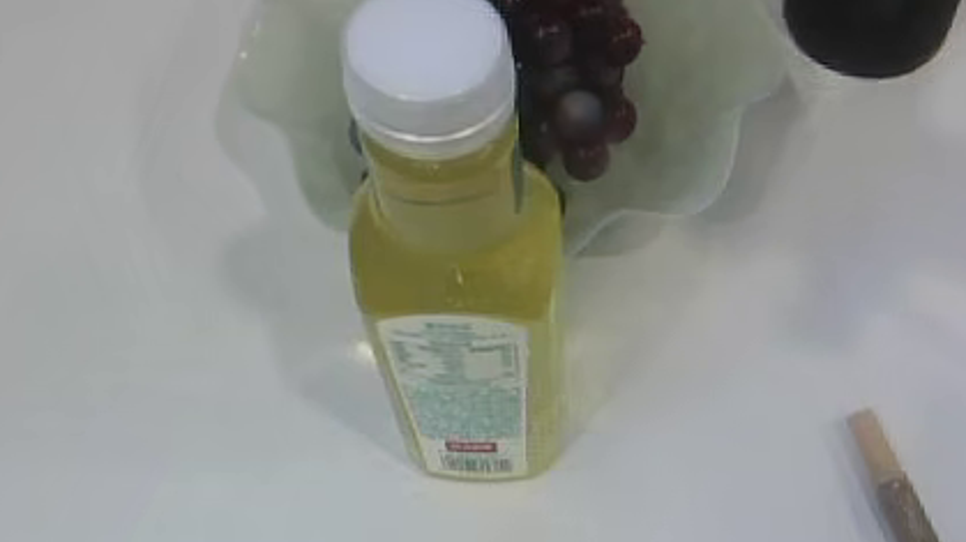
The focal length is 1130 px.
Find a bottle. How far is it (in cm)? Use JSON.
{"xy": [459, 229], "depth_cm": 30.1}
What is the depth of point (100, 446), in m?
0.434
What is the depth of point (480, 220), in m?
0.300
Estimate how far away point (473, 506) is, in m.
0.428
